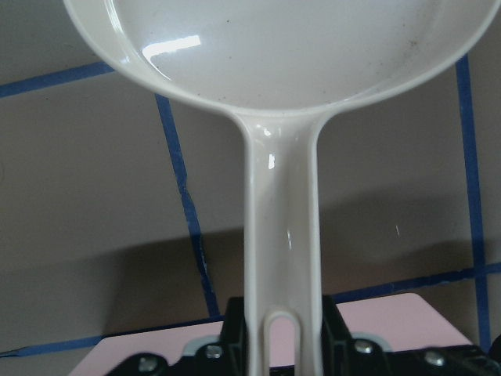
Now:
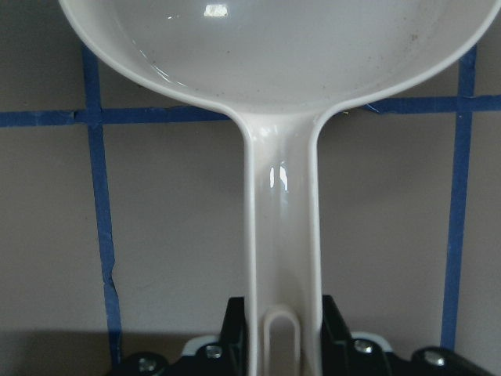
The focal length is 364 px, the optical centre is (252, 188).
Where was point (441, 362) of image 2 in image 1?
on the gripper
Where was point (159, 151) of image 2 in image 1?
hidden
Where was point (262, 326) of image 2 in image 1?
moved
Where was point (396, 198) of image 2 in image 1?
hidden
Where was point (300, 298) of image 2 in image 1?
moved
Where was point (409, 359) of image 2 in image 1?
on the gripper
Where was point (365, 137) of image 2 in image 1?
hidden
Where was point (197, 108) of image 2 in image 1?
hidden
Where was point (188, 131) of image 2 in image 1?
hidden
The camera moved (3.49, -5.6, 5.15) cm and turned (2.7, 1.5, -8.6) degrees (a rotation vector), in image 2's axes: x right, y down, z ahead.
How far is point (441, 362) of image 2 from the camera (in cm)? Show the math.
Same point in image 1: it moves with the camera, so can't triangulate
Depth by eye ≈ 10.2 cm
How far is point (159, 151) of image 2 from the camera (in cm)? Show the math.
Same point in image 1: hidden, so can't triangulate
Depth by eye ≈ 24.2 cm
